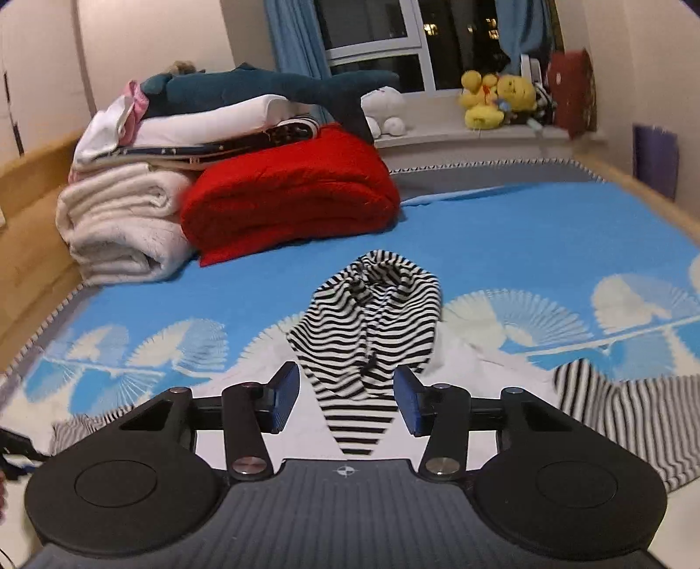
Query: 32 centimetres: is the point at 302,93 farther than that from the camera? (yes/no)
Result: Yes
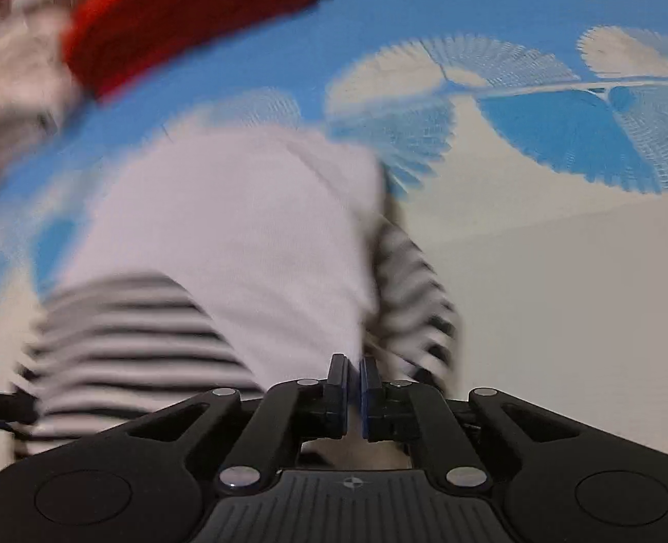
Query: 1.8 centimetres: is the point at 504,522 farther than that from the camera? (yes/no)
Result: Yes
